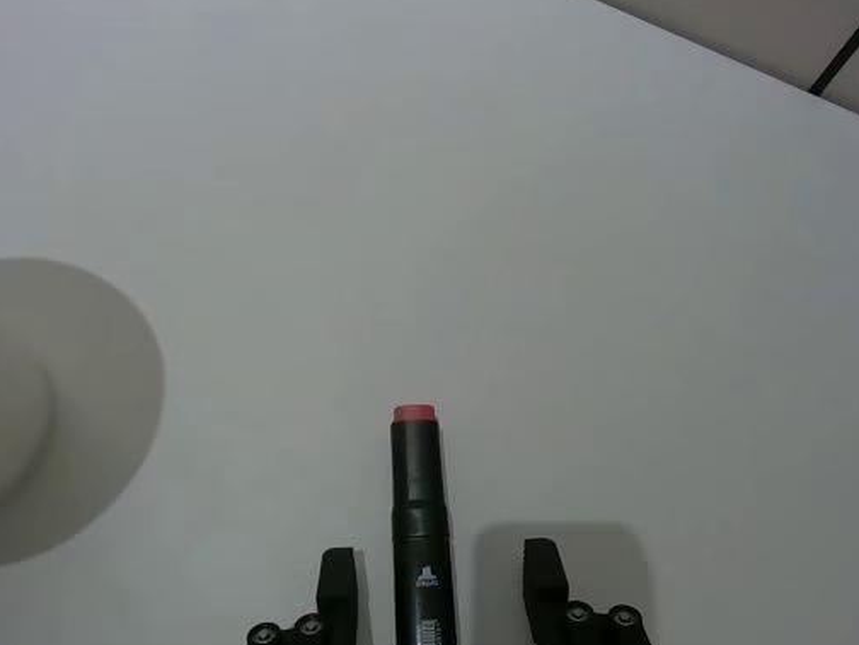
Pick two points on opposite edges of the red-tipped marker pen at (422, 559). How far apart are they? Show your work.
Actual size ≈ 1.6 cm
Opposite edges: (395, 560), (452, 558)
Size in pixels = √((452 - 395)² + (560 - 558)²) = 57 px
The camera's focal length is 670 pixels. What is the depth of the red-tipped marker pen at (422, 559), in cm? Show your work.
Depth = focal length × actual size / size in pixels = 670 × 1.6 / 57 = 18.8 cm
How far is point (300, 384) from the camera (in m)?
0.222
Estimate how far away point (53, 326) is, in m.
0.221
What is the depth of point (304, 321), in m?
0.230
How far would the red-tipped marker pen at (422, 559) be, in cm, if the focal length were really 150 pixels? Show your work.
Depth = focal length × actual size / size in pixels = 150 × 1.6 / 57 = 4.2 cm
